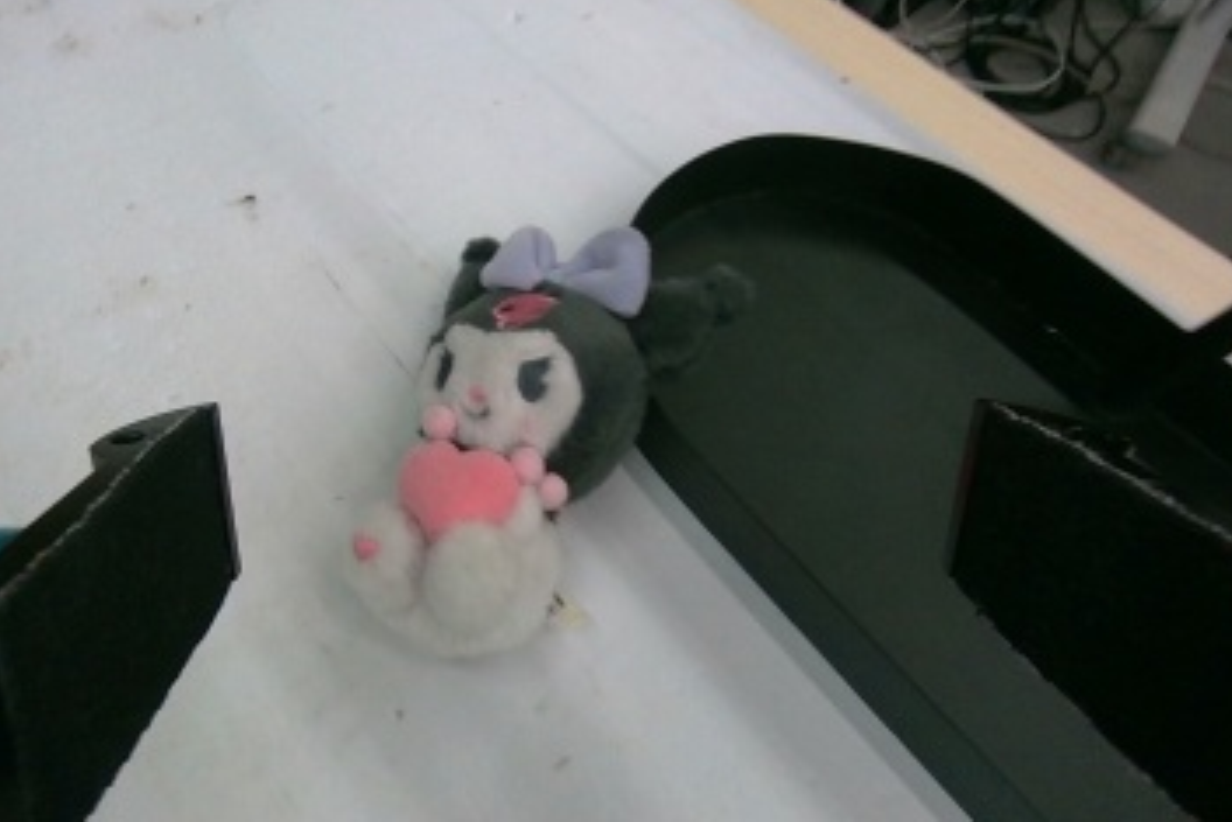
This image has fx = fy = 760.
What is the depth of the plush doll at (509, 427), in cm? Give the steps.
Physical span: about 12.2 cm
Edge pixels: (388, 622), (633, 231)
Span in pixels = sqrt((633 - 388)^2 + (622 - 231)^2) = 461 px
Depth = focal length * physical span / span in pixels = 760 * 12.2 / 461 = 20.1 cm
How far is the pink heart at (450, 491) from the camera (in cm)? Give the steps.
Physical span: about 2.8 cm
Edge pixels: (400, 491), (516, 491)
Span in pixels = 516 - 400 = 116 px
Depth = focal length * physical span / span in pixels = 760 * 2.8 / 116 = 18.3 cm
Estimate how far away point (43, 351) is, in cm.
25.2
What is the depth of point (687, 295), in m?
0.22
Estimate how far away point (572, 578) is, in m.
0.22
